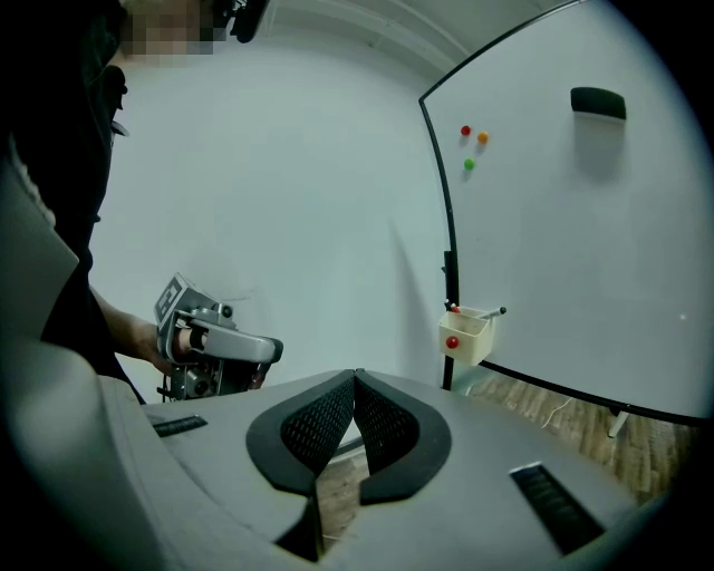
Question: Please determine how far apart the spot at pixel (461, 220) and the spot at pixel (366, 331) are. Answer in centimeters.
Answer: Looks like 66.1 cm.

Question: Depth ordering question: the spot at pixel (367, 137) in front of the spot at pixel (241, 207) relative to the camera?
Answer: No.

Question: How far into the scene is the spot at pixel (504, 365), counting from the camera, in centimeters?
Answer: It's 32.3 cm away.

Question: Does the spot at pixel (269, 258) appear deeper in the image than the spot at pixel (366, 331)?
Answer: No.

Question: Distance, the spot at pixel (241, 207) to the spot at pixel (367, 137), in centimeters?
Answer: Roughly 80.8 cm.

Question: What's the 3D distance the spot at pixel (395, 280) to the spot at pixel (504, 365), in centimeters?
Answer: They're about 66.1 cm apart.

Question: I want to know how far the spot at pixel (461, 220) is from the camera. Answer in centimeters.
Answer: Roughly 41.0 cm from the viewpoint.

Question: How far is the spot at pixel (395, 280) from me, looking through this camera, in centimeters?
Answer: Looks like 92.3 cm.

